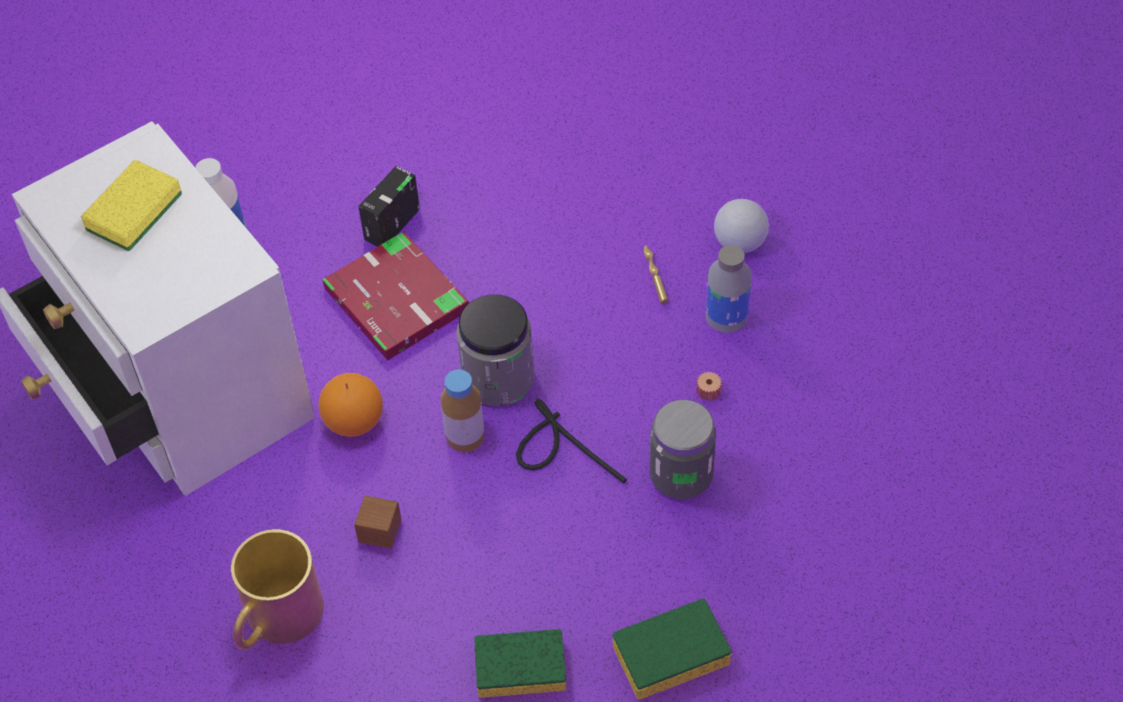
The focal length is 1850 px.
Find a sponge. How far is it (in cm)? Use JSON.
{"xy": [671, 648], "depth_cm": 193.8}
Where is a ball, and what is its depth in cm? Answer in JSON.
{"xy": [741, 225], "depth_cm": 223.2}
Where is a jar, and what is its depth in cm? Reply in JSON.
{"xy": [497, 348], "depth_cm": 206.8}
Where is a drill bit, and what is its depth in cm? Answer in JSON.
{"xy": [655, 276], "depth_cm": 225.3}
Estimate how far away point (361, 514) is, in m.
2.03
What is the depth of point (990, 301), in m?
2.23
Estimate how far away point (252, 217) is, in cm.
233.9
